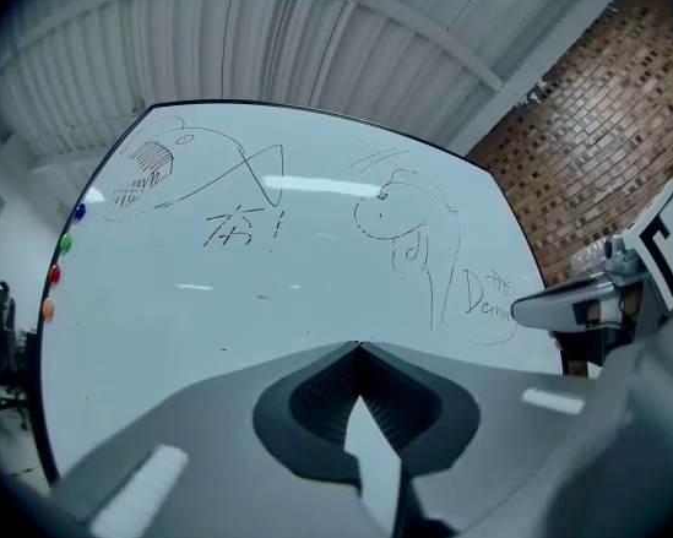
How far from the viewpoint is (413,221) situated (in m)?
0.321

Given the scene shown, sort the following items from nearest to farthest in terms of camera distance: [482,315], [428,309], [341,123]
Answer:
[428,309]
[482,315]
[341,123]

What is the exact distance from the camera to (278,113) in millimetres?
348

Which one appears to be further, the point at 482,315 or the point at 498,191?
the point at 498,191

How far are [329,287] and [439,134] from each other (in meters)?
2.073

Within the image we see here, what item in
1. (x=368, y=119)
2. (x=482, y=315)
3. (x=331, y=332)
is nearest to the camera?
(x=331, y=332)

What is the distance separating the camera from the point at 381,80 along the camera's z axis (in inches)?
39.38

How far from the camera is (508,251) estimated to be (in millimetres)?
386

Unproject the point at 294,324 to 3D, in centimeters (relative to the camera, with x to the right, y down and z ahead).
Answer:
(-4.9, 6.4, 21.3)

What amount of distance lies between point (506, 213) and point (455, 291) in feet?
1.547

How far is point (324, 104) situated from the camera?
3.980ft

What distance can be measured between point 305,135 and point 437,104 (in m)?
1.696

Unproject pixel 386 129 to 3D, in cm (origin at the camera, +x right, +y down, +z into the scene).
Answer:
(13.9, -40.2, 43.5)

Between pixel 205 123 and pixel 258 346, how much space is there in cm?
44.7

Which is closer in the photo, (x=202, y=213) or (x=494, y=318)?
(x=202, y=213)

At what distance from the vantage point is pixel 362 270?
0.848ft

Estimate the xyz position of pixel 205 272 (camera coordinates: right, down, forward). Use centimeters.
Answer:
(-16.0, 0.7, 20.5)

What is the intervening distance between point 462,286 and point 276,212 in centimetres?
34.2

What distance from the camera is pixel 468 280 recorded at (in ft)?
1.005

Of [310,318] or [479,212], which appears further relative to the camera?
[479,212]

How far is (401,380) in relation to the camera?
0.072 m

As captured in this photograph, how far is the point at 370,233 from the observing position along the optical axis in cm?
28.6

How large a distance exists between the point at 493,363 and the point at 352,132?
583mm
